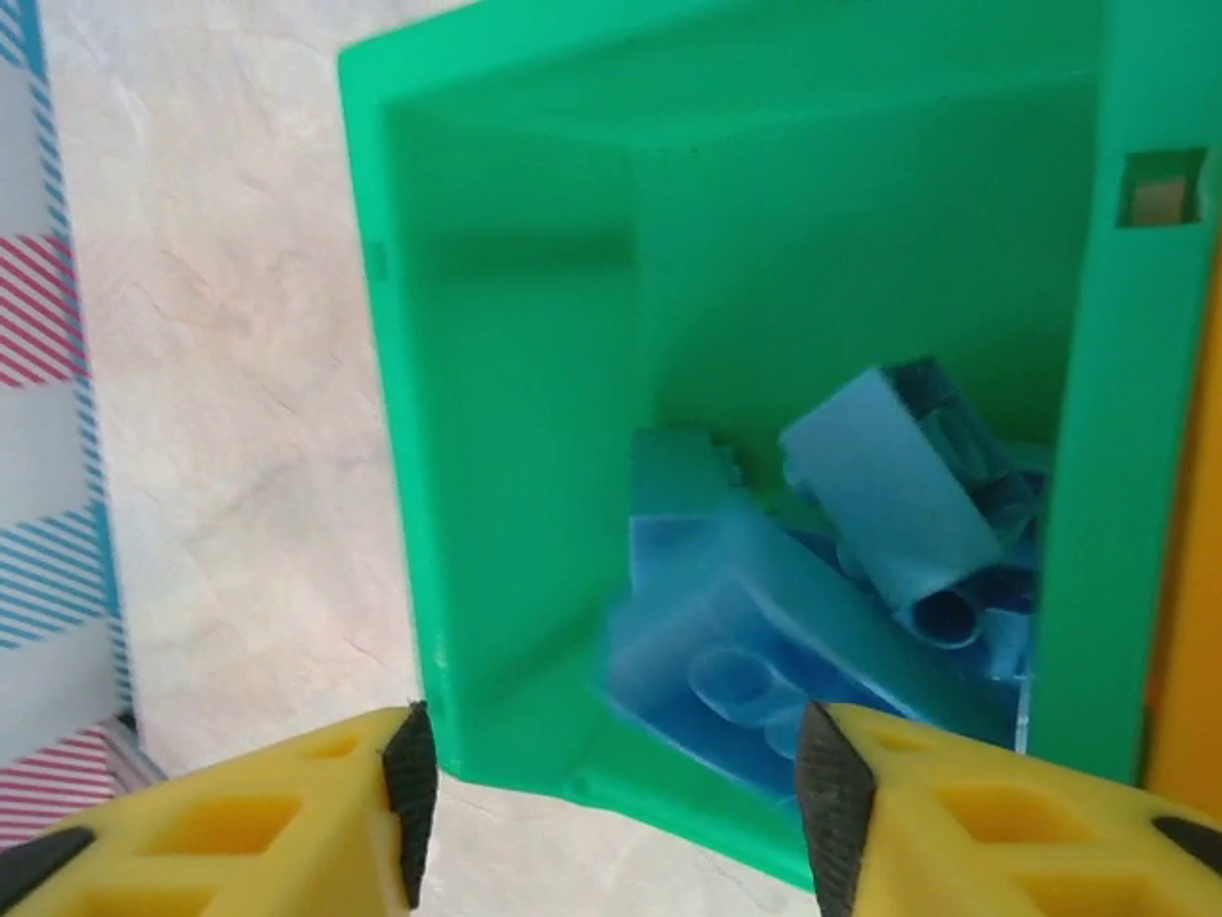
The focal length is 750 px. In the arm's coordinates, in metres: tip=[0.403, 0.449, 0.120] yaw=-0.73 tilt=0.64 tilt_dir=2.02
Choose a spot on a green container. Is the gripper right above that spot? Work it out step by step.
Green container: pixel (499, 381)
Going straight down, the gripper lands at: (723, 648)
Error right in the image ~ -0.062 m
Error up in the image ~ 0.036 m
Image right, in the arm's axes = (cos(yaw), sin(yaw)) = (cos(-0.73), sin(-0.73)) = (0.745, -0.667)
Image up, in the arm's axes = (-sin(yaw), cos(yaw)) = (0.667, 0.745)
Move = error right * image right + error up * image up = -0.062 * (0.745, -0.667) + 0.036 * (0.667, 0.745) = (-0.022, 0.068) m
New position = tip + move = (0.403, 0.449) + (-0.022, 0.068) = (0.381, 0.517) m
Length of the move = sqrt((-0.022)**2 + 0.068**2) = 0.071 m
Lined up (within 0.02 m)? 0.071 >= 0.02, so no
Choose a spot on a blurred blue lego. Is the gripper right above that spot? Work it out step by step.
Blurred blue lego: pixel (764, 652)
Going straight down, the gripper lands at: (723, 648)
Error right in the image ~ 0.006 m
Error up in the image ~ 0.000 m
Image right, in the arm's axes = (cos(yaw), sin(yaw)) = (cos(-0.73), sin(-0.73)) = (0.745, -0.667)
Image up, in the arm's axes = (-sin(yaw), cos(yaw)) = (0.667, 0.745)
Move = error right * image right + error up * image up = 0.006 * (0.745, -0.667) + 0.000 * (0.667, 0.745) = (0.004, -0.004) m
New position = tip + move = (0.403, 0.449) + (0.004, -0.004) = (0.407, 0.445) m
Length of the move = sqrt(0.004**2 + (-0.004)**2) = 0.006 m
Lined up (within 0.02 m)? 0.006 < 0.02, so yes
